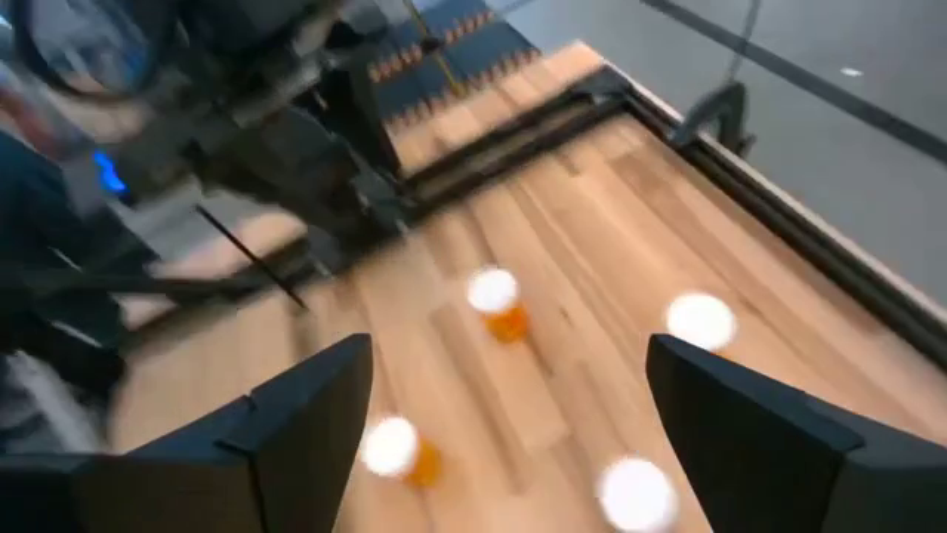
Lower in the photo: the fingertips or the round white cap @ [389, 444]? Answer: The round white cap @ [389, 444].
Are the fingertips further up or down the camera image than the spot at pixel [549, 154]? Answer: Down.
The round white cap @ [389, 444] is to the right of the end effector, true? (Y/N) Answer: N.
